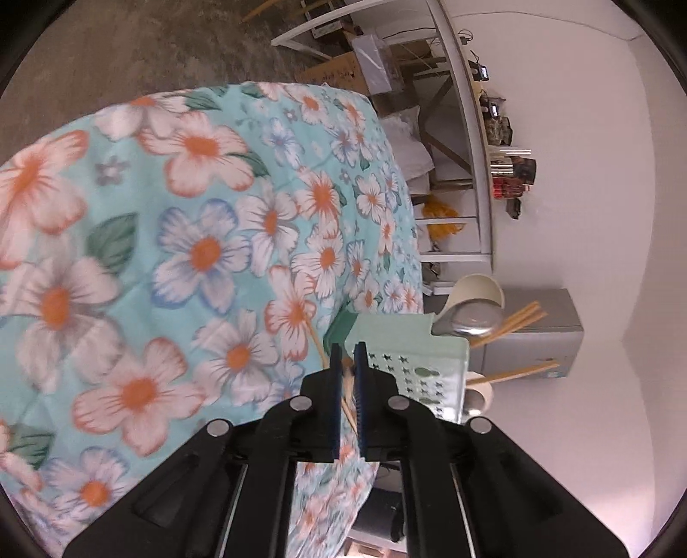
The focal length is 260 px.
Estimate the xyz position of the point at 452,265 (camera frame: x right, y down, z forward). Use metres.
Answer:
(0.949, -0.209, 2.169)

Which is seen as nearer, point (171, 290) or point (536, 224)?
point (171, 290)

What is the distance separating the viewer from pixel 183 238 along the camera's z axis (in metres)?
0.11

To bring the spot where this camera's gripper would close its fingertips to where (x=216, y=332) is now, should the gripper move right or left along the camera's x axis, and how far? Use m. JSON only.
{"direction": "left", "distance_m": 0.072}

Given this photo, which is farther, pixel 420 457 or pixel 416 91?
pixel 416 91

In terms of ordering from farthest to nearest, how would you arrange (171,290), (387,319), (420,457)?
(387,319) > (171,290) > (420,457)

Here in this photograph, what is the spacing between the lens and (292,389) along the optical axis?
0.20 metres

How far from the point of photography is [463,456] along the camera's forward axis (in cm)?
6.2

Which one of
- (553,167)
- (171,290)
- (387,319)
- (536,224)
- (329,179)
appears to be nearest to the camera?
(171,290)

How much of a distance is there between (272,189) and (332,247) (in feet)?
0.27

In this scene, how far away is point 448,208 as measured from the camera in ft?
5.69

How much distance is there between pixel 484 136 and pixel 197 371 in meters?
0.92

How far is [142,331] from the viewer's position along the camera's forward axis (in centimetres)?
9.7

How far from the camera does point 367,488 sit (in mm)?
362

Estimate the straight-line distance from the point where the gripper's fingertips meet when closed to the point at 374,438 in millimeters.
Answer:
62

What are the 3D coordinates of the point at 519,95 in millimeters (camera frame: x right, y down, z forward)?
(1311, -1445, 1231)

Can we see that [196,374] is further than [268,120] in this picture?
No

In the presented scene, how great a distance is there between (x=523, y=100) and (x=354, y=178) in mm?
2081

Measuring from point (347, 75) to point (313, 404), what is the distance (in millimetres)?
1193

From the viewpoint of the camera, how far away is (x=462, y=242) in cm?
203.8

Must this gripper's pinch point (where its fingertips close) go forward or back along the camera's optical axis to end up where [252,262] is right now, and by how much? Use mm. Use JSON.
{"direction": "forward", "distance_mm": 25}

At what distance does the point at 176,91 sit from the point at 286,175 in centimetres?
10.8

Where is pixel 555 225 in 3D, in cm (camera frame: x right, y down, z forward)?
(176.3, -52.8, 162.5)

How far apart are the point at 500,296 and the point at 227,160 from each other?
24.8 cm

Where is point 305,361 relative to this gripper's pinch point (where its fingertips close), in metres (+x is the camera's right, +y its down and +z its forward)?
(-0.031, 0.024, 0.079)

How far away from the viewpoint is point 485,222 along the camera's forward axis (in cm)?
82.4

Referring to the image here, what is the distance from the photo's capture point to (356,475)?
1.044ft
